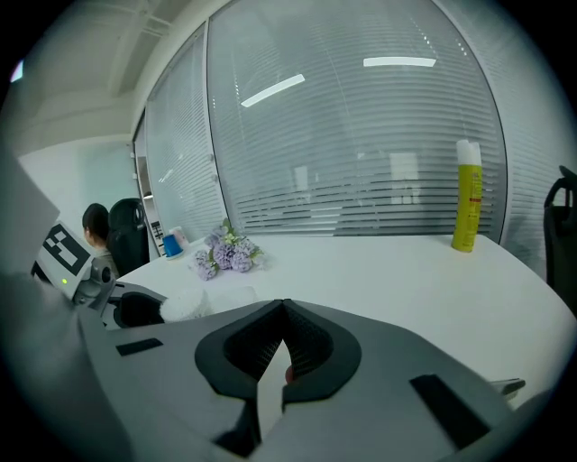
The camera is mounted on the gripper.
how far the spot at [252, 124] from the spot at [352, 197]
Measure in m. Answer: I'd say 0.42 m.
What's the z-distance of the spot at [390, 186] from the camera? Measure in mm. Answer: 307 mm, roughly.
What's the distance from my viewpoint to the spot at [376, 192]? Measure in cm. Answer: Around 33 cm.
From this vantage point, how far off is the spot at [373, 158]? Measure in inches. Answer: Approximately 12 in.
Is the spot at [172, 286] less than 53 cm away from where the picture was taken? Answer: yep
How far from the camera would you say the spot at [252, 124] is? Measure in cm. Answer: Around 41 cm.
